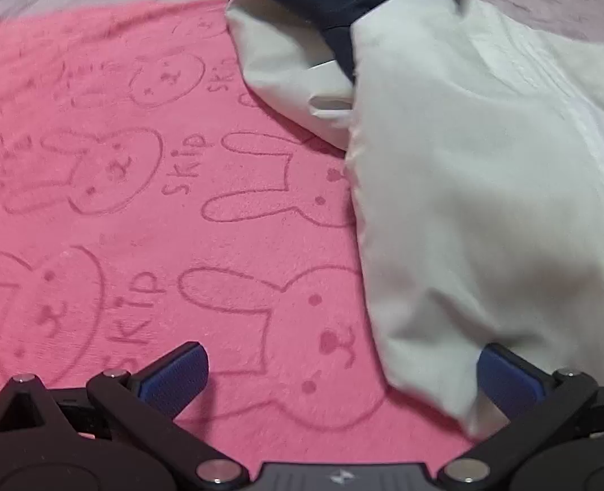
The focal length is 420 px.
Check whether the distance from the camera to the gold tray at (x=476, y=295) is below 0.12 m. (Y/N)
I can't answer that: there isn't a gold tray in the photo.

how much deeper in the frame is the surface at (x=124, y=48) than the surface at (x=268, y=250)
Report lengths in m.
0.123 m behind.

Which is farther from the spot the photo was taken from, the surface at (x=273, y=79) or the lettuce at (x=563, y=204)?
I'd need a view that shows the lettuce, and this one doesn't.

